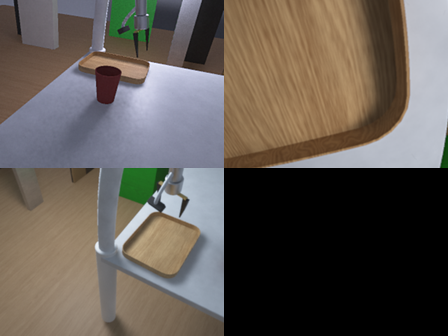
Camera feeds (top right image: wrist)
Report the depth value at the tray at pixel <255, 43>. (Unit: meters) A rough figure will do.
0.15m
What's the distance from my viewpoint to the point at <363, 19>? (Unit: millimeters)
157mm
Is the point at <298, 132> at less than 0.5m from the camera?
yep
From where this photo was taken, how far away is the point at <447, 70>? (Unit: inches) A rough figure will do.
8in
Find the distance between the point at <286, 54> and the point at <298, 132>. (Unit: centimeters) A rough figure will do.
8cm
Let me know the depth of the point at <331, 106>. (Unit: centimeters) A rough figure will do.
19cm
